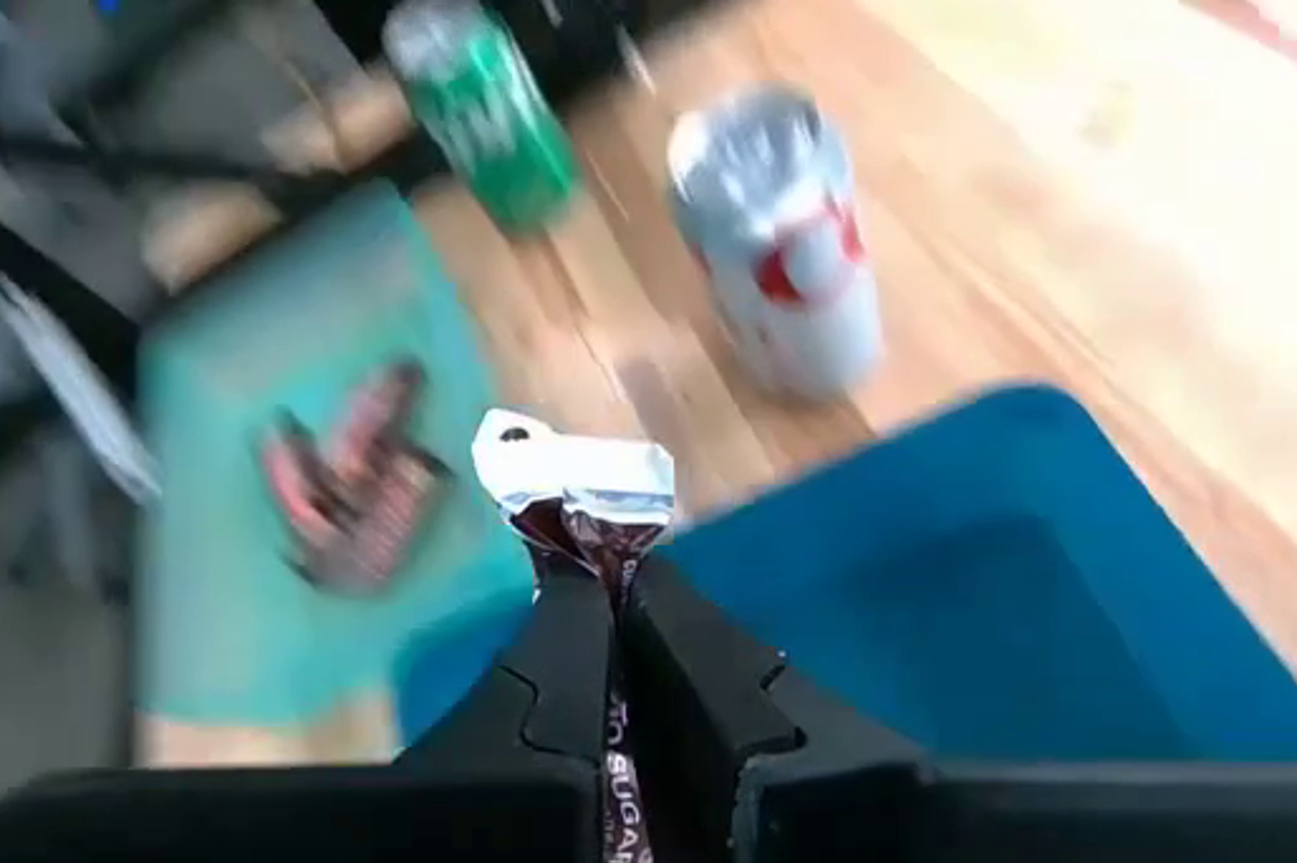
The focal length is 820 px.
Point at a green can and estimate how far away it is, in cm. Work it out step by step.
Position in the image: (478, 104)
Opposite edges: (433, 137), (534, 80)
Apparent size = √((534 − 433)² + (137 − 80)²) = 116 px
Actual size ≈ 6.1 cm
Depth = focal length × actual size ÷ apparent size = 820 × 6.1 ÷ 116 = 43.1 cm
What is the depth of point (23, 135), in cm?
48.0
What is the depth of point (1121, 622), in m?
0.27
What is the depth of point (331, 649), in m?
0.41
